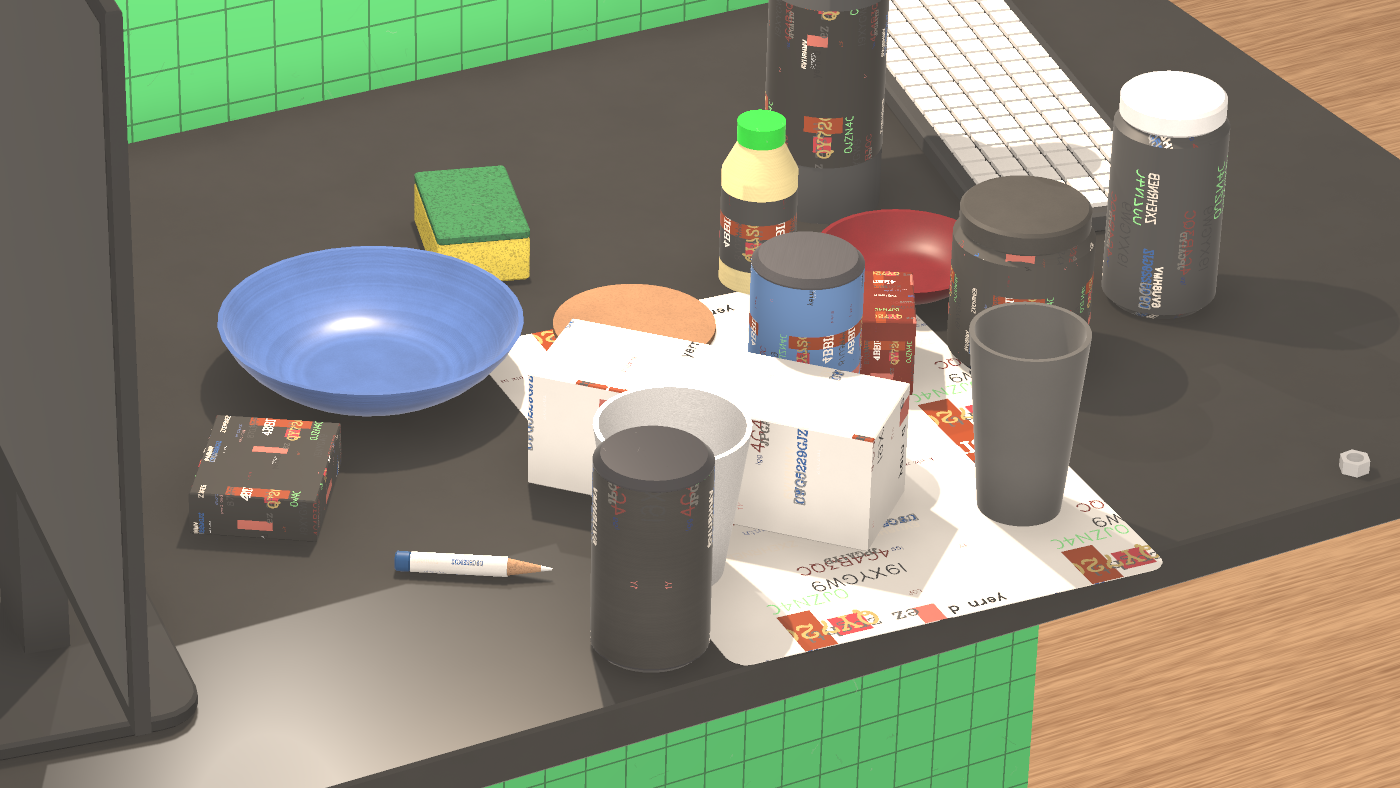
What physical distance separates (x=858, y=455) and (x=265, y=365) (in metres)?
0.39

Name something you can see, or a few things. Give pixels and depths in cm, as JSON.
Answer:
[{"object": "jar", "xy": [1019, 251], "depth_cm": 284.6}, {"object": "bottle", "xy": [755, 194], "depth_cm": 294.5}]

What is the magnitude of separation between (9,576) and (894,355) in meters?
0.57

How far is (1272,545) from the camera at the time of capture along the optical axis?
2778mm

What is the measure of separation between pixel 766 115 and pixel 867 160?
4.88 inches

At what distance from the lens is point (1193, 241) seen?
2.94 metres

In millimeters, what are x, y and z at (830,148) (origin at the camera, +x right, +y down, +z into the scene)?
(83, -156, 3037)

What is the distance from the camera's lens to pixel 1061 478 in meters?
2.74

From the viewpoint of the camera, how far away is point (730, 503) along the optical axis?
2.66 meters

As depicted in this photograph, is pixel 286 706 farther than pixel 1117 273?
No

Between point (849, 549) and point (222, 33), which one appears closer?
point (849, 549)

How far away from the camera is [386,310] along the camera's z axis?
9.602 ft

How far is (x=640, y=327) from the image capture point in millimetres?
2932

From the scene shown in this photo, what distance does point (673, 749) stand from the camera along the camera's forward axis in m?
3.63

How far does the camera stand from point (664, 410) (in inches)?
106.16

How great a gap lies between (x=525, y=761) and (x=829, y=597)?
0.712 feet

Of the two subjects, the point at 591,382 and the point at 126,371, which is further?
the point at 591,382

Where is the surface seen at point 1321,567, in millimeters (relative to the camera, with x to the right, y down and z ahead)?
(566, 158, 4363)
